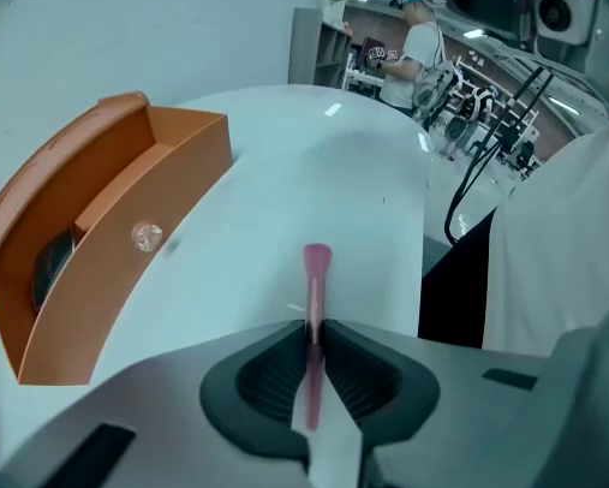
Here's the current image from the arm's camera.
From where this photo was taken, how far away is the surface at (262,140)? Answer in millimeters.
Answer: Approximately 225 millimeters
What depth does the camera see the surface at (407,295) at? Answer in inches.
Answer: Approximately 5.0 inches
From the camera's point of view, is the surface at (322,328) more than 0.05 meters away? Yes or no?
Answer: Yes
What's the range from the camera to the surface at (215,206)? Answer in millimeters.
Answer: Approximately 158 millimeters
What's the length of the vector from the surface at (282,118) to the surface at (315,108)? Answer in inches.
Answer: Approximately 3.6 inches
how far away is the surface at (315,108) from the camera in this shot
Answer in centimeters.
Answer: Approximately 31.0 centimeters
